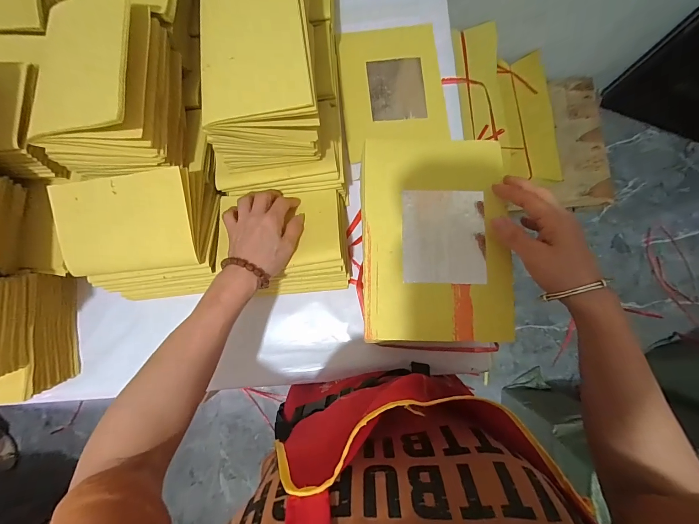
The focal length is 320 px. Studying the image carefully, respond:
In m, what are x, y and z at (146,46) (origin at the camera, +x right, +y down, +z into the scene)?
(-0.220, -0.234, 0.346)

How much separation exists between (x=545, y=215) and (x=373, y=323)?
0.641ft

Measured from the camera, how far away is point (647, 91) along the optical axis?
1.458 m

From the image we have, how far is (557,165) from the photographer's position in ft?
3.807

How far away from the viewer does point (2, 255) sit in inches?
16.23

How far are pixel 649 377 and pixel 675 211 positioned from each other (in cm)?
158.5

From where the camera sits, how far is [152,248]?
386 mm

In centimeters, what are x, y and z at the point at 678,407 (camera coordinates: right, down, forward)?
(113.8, 50.4, 112.5)

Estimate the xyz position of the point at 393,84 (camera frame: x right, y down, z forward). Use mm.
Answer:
(71, -289, 522)

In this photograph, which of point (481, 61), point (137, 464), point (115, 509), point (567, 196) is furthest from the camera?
point (567, 196)

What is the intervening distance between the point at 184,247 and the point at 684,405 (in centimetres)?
160.3

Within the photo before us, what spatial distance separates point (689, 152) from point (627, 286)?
62.9 cm

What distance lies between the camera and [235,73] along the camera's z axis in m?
0.439

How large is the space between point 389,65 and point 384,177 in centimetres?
28.5

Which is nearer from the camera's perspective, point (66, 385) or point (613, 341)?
point (613, 341)

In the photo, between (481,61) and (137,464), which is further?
(481,61)

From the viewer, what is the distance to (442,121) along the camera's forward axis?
504 mm

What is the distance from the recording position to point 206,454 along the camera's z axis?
1.308 m

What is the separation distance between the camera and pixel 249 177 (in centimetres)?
42.4

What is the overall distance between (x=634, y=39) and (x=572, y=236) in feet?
5.423

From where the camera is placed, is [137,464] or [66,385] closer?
[137,464]

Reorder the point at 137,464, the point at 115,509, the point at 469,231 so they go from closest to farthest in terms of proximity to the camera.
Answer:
the point at 115,509, the point at 137,464, the point at 469,231

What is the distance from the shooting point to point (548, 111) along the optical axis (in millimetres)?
1168
